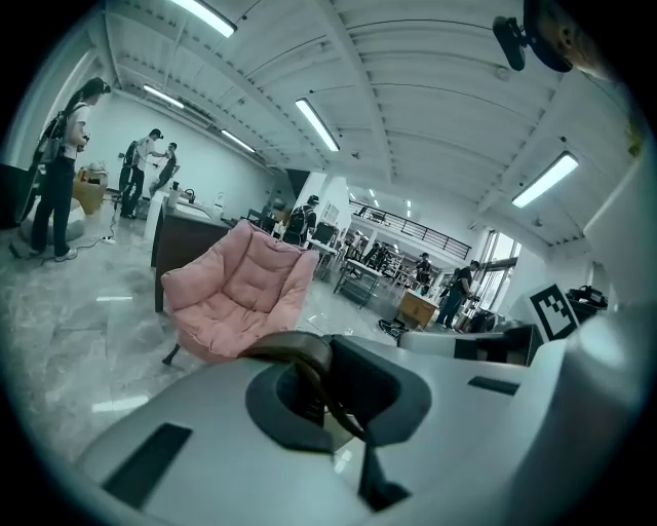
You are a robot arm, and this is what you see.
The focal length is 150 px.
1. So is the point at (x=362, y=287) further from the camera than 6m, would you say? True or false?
false
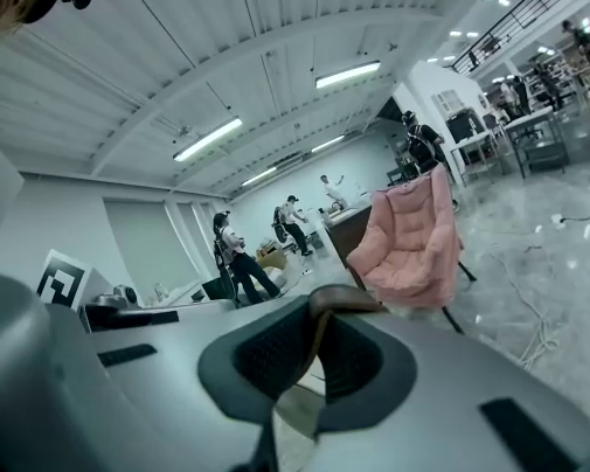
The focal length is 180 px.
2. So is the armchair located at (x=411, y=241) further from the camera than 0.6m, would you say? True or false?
true
